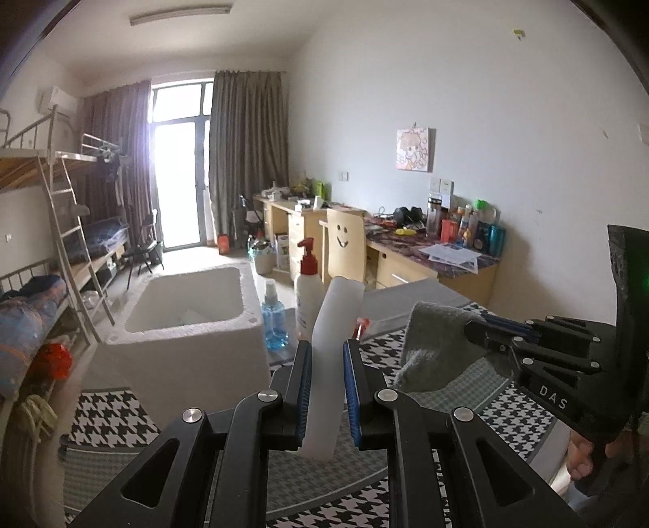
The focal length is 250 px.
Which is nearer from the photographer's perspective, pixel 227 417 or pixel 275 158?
pixel 227 417

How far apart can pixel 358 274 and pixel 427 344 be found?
3.512 feet

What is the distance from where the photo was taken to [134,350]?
0.183 meters

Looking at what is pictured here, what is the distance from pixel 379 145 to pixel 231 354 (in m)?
1.940

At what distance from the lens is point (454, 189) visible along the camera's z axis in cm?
124.0

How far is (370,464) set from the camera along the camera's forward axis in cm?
23.8

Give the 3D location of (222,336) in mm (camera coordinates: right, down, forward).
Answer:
(-96, 50, 215)

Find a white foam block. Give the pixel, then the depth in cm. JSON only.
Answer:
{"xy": [334, 349], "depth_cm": 13.5}

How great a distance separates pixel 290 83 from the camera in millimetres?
2888

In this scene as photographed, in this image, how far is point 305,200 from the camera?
195.8 cm

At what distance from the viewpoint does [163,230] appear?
312.1 centimetres

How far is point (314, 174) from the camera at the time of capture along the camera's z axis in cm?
280.1

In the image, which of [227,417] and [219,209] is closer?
[227,417]

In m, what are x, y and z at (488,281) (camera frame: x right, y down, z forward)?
(0.809, -0.011, 1.058)

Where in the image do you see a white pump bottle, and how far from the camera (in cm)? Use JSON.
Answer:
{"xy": [308, 293], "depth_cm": 37.5}

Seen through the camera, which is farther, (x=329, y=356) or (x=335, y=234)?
(x=335, y=234)

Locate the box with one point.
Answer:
(190, 320)

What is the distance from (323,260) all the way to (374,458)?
1.447 metres

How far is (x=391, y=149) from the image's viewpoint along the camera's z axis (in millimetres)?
1608

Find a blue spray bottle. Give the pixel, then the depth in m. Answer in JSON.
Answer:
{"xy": [273, 320], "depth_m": 0.414}

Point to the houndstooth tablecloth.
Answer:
(118, 418)

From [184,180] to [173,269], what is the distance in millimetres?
1398

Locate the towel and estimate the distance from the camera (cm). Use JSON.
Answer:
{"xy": [429, 345], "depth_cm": 19.8}
